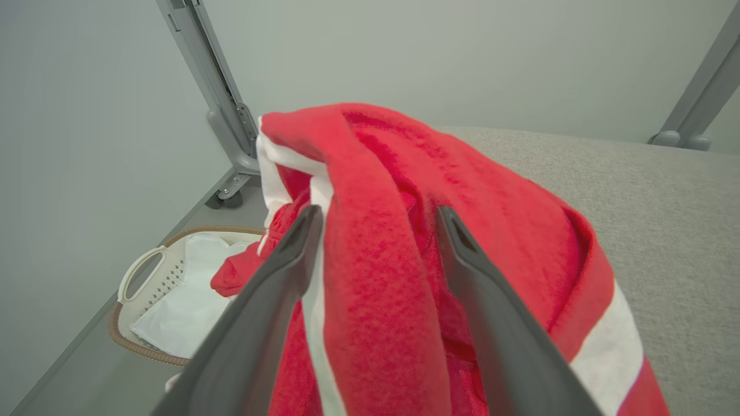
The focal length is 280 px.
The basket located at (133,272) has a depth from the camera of 48.9cm.
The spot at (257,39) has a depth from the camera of 63.6cm.
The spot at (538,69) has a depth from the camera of 50.5cm.
